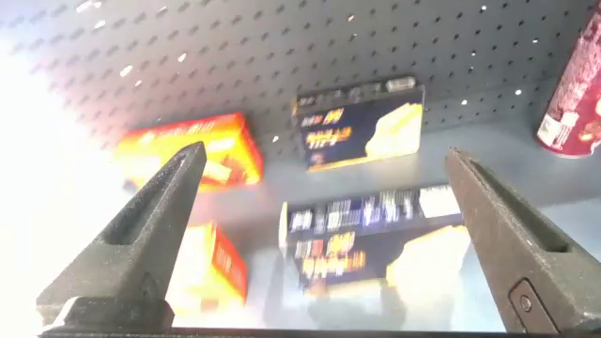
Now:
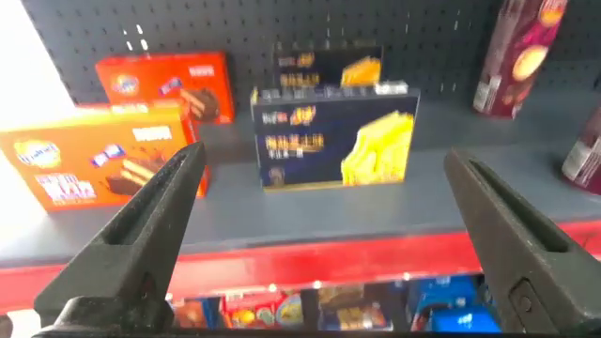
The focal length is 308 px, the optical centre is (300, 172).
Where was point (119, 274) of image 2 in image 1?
on the gripper
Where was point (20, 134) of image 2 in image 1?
hidden
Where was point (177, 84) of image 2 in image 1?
hidden
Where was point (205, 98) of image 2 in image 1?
[231, 166]
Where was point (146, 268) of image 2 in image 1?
on the gripper
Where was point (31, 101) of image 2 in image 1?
[67, 180]
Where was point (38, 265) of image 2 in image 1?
out of view
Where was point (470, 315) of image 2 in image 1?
out of view
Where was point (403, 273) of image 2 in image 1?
out of view
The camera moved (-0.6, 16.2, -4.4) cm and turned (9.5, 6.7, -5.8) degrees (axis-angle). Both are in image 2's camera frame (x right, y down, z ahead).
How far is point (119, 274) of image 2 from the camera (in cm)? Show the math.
Match in image 1: it moves with the camera, so can't triangulate
Depth by eye ≈ 6.8 cm
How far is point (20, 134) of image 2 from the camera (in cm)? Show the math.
Match in image 1: hidden, so can't triangulate
Depth by eye ≈ 28.0 cm
